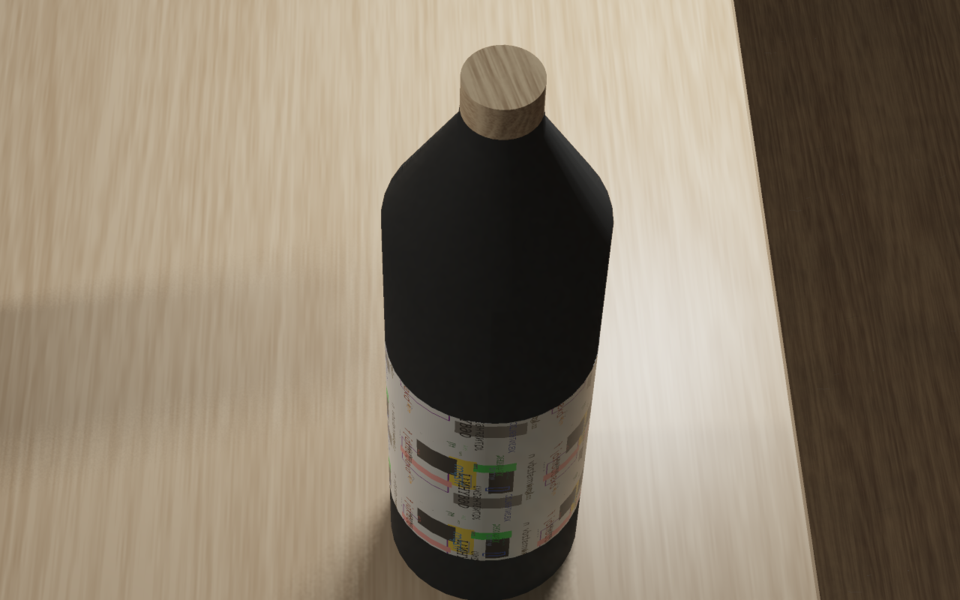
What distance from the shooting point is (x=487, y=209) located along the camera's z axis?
71.0 centimetres

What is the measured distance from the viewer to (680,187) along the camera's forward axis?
1.060 m

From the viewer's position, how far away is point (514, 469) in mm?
823

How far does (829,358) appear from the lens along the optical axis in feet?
6.598

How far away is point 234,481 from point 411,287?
0.248 meters

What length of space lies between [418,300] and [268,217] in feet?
1.043

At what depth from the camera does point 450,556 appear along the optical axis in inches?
34.96

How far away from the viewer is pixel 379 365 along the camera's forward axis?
0.991 meters

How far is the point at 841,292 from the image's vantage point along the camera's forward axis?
6.752 feet

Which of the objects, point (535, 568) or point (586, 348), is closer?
point (586, 348)

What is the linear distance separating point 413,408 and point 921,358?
1.295 metres

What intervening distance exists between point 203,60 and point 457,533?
1.190 ft

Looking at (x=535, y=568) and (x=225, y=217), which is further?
(x=225, y=217)

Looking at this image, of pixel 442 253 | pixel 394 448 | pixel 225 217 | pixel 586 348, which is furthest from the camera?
pixel 225 217

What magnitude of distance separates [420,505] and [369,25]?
1.166 feet

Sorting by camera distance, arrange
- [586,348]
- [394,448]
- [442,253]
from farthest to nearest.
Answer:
[394,448]
[586,348]
[442,253]

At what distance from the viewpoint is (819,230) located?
2104 millimetres

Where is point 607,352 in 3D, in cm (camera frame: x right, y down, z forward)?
(6.4, 2.6, 99.8)

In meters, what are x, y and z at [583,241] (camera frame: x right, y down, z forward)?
(0.038, -0.022, 0.731)

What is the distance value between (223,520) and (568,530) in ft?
0.539

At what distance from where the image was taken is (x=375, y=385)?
3.229ft

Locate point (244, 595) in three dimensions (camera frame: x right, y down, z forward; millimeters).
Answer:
(-108, 136, 917)

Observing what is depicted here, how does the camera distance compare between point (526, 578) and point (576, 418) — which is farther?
point (526, 578)
